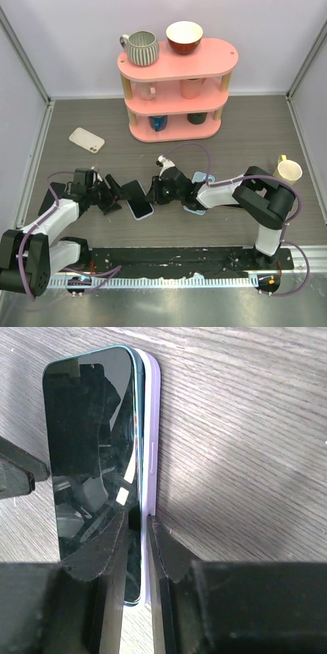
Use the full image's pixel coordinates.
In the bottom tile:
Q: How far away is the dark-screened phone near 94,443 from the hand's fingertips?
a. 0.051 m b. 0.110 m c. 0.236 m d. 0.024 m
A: a. 0.051 m
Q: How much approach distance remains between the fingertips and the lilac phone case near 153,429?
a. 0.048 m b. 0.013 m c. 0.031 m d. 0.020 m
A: c. 0.031 m
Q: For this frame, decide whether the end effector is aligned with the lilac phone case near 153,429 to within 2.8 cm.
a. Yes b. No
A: b. No
